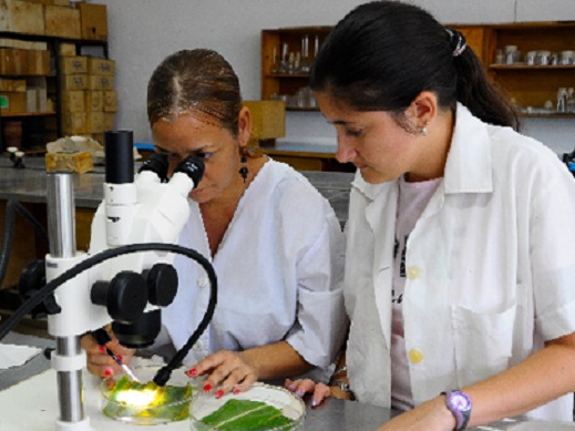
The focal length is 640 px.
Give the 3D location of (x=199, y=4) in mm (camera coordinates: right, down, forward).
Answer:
(-865, -2081, 6362)

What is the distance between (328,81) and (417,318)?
1.44ft

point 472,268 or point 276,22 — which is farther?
point 276,22

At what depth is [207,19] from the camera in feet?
20.9

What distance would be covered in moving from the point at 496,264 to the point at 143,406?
2.02 feet

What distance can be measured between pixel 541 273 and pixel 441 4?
4836 millimetres

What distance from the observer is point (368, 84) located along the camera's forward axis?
1.02 m

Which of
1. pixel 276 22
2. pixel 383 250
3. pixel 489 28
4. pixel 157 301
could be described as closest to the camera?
pixel 157 301

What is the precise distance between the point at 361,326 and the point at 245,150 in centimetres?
47

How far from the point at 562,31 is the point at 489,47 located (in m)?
0.56

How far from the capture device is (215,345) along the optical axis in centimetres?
138

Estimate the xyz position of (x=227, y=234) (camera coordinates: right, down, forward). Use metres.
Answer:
(-0.13, 0.04, 1.40)

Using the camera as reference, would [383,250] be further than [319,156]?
No

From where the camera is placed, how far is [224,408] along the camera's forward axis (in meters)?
1.00

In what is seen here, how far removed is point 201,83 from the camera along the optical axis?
1293mm

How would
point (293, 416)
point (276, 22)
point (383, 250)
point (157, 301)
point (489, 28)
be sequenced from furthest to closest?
point (276, 22)
point (489, 28)
point (383, 250)
point (293, 416)
point (157, 301)

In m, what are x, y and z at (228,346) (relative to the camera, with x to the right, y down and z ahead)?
(-0.13, 0.28, 1.38)

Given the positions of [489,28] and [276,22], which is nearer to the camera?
[489,28]

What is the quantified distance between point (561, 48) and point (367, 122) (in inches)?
180

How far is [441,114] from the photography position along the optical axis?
1128 mm

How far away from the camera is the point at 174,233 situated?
74cm

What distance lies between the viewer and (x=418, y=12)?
1059 mm

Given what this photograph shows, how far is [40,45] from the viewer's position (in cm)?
587
